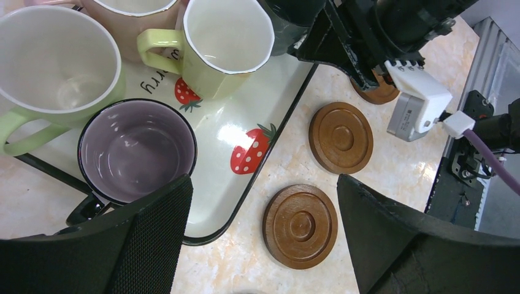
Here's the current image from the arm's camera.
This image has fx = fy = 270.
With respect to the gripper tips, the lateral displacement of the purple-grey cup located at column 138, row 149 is fourteen centimetres to the left.
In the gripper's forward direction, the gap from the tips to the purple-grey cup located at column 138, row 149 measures ten centimetres.
